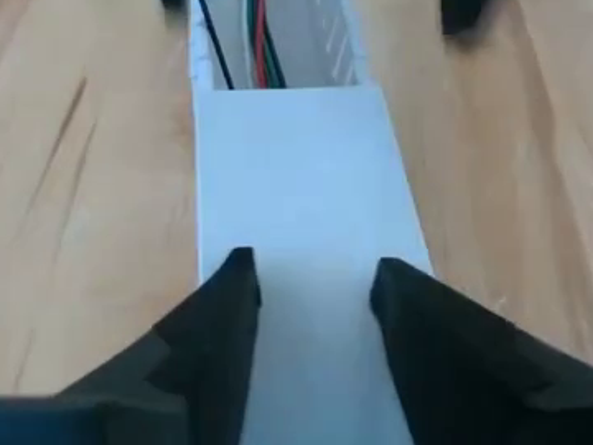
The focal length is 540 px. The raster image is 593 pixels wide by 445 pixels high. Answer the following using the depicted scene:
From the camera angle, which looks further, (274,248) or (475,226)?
(475,226)

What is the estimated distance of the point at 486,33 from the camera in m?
0.235

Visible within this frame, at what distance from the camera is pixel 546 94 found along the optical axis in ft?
0.723

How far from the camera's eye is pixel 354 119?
0.434ft

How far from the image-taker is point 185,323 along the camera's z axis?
7.7cm

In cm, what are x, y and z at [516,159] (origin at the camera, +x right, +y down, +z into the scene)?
(8.1, -2.4, 20.2)

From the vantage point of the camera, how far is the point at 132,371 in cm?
6.3

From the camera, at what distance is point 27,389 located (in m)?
0.142

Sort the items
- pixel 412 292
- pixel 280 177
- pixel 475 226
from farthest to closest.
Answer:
pixel 475 226 > pixel 280 177 > pixel 412 292

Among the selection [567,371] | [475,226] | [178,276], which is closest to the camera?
[567,371]

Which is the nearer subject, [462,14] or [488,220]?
[462,14]

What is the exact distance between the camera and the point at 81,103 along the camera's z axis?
0.192 metres

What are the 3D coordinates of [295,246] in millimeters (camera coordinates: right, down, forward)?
(0, 5, 112)

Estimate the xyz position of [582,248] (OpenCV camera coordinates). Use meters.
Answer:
(0.095, 0.008, 0.185)

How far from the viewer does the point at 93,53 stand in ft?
0.674

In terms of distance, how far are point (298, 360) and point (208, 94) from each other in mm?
70

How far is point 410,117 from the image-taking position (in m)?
0.206

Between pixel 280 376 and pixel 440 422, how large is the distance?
0.096ft

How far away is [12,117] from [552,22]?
0.759 feet

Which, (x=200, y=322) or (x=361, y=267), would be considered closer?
(x=200, y=322)

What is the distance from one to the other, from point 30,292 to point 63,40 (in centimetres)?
10.8

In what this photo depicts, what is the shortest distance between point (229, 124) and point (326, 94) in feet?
0.086
